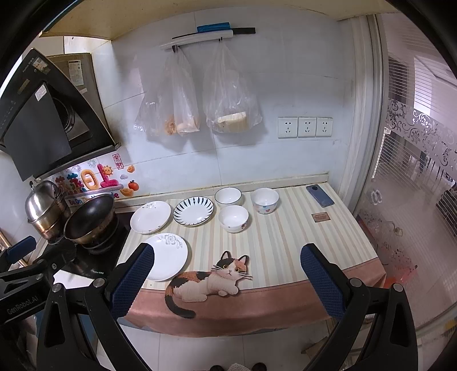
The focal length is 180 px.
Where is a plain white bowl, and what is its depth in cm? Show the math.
Position in the image: (234, 217)
Opposite edges: (218, 219), (248, 219)
Apparent size = 248 - 218 = 30 px
Real size ≈ 11.1 cm
Depth = focal length × real size / apparent size = 180 × 11.1 / 30 = 66.6 cm
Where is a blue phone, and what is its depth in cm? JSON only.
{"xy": [314, 189], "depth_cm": 78.5}
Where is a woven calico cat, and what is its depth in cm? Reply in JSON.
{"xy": [189, 286], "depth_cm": 48.4}
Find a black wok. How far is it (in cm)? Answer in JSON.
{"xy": [91, 219], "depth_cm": 66.9}
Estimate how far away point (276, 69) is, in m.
0.519
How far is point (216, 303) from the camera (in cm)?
43.5
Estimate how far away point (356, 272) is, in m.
0.424
